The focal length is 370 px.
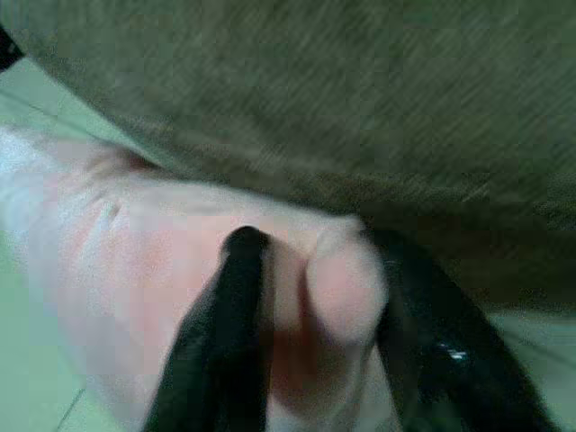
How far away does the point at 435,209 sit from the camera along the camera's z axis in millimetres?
86

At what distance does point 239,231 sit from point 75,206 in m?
0.12

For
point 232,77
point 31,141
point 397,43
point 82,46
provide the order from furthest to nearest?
point 31,141 → point 82,46 → point 232,77 → point 397,43

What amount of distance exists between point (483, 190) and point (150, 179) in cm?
15.3

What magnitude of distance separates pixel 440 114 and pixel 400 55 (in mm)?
14

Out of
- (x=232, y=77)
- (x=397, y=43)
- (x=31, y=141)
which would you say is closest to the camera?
(x=397, y=43)

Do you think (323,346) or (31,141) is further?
(31,141)

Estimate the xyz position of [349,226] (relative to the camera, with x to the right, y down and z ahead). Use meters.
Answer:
(0.017, 0.004, 0.098)

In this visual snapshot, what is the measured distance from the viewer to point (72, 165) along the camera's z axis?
20.8cm

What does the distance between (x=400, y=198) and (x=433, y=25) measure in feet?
0.13

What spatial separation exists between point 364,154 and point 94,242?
131 millimetres

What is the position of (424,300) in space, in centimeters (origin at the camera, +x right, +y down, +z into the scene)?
(2.5, 1.6, 6.6)

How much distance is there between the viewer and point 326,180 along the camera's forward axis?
9.8cm

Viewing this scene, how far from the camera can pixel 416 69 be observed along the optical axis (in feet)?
0.21

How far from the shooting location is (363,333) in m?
0.07

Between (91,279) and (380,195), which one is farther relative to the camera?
(91,279)

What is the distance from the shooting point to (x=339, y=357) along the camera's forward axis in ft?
0.26

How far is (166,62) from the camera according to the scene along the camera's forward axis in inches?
4.03

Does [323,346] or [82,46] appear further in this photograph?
[82,46]

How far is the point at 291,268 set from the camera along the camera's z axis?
9.7 cm

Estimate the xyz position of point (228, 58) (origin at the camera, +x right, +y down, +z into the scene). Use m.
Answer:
(-0.014, -0.037, 0.087)

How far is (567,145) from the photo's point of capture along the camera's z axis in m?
0.06

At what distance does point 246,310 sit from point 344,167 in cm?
4.5
